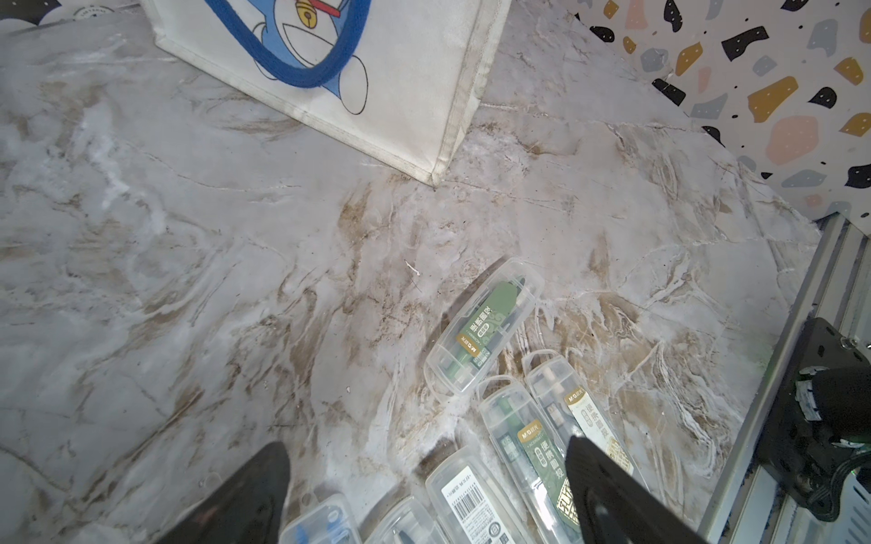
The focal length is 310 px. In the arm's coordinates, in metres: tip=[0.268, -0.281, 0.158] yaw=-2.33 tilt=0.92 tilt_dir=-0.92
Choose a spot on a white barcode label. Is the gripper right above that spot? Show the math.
White barcode label: pixel (467, 499)
Going straight down, the gripper lands at: (390, 444)
Error right in the image ≈ 0.053 m
Error up in the image ≈ -0.033 m
Image right, in the arm's axes = (cos(yaw), sin(yaw)) = (cos(-2.33), sin(-2.33)) = (-0.688, -0.725)
Image up, in the arm's axes = (-sin(yaw), cos(yaw)) = (0.725, -0.688)
Move = error right · image right + error up · image up = 0.053 · (-0.688, -0.725) + (-0.033) · (0.725, -0.688) = (-0.060, -0.016) m
Goal = tip + move = (0.268, -0.281) + (-0.060, -0.016) = (0.208, -0.297) m
Length of the move = √((-0.060)² + (-0.016)²) = 0.062 m
Lined up (within 0.02 m)? 0.062 ≥ 0.02, so no
